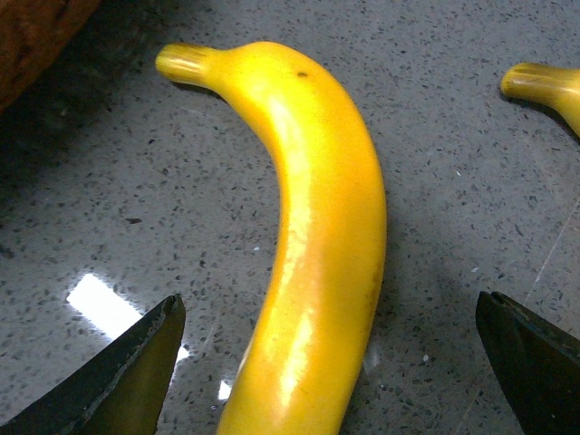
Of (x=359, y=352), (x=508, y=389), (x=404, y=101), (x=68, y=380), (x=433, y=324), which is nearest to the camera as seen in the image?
(x=68, y=380)

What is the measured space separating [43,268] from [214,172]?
0.261ft

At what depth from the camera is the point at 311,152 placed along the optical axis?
0.401 feet

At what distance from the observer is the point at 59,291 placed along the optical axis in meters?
0.14

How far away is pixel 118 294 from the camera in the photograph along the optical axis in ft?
0.47

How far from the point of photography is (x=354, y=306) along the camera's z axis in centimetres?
11.0

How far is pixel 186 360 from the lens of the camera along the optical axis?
0.454 ft

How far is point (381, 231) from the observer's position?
0.394 ft

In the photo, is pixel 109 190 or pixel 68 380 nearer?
pixel 68 380

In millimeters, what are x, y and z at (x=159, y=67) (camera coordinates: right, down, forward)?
(-58, -69, 159)

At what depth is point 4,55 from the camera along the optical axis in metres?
0.13

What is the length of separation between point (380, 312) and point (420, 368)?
0.03m

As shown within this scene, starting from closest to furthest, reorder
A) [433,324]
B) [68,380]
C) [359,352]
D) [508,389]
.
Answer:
[68,380] < [508,389] < [359,352] < [433,324]

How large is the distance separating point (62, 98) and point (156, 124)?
4.6 cm

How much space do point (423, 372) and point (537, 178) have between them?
0.10 m

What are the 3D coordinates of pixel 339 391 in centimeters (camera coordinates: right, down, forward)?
(1.4, 5.0, 10.6)

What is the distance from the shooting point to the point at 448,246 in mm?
156

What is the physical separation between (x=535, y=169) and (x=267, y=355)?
0.15 metres

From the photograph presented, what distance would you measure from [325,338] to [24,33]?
0.15m

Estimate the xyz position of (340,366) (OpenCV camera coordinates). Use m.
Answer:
(0.014, 0.043, 0.106)

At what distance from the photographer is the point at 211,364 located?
0.14m

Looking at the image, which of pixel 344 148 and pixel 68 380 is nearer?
pixel 68 380
